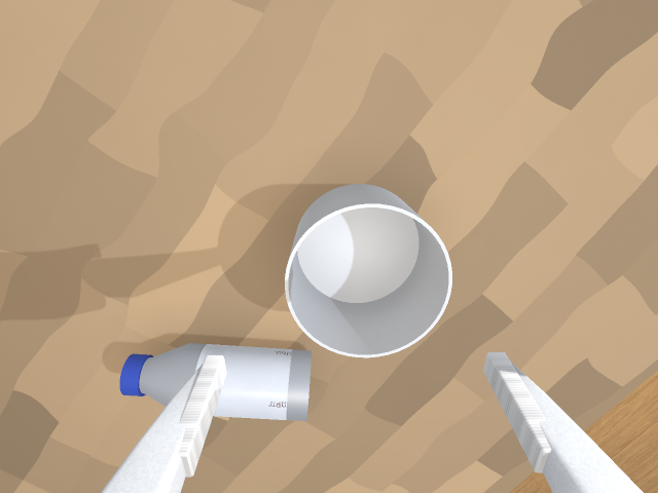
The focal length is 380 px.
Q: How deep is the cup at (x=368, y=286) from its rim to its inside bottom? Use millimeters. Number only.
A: 68
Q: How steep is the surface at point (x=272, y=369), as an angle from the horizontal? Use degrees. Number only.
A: 60
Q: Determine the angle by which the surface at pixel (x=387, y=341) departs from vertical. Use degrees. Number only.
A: 1
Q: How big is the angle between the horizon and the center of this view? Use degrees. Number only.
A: 71
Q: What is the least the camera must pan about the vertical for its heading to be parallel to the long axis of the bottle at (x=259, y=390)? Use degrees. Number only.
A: 82
